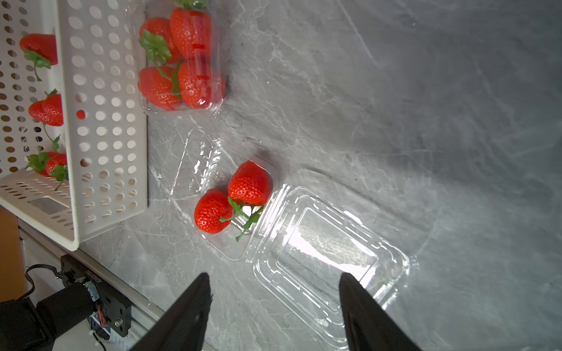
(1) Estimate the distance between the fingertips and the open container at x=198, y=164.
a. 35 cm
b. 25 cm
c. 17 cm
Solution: c
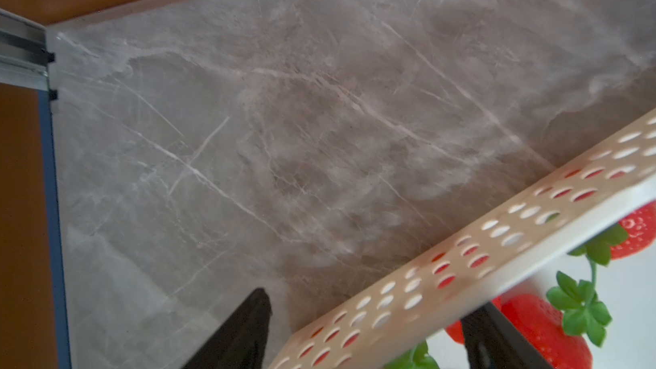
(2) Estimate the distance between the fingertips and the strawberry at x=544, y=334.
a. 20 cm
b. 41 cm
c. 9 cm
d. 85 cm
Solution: c
